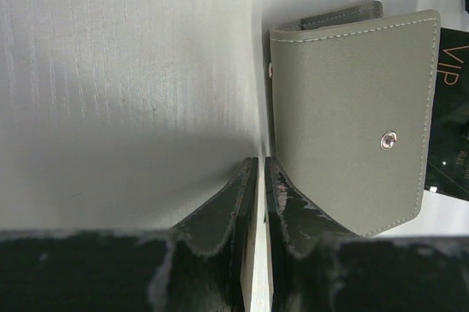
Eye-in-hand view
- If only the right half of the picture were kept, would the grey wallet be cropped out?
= no
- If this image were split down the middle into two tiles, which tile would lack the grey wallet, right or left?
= left
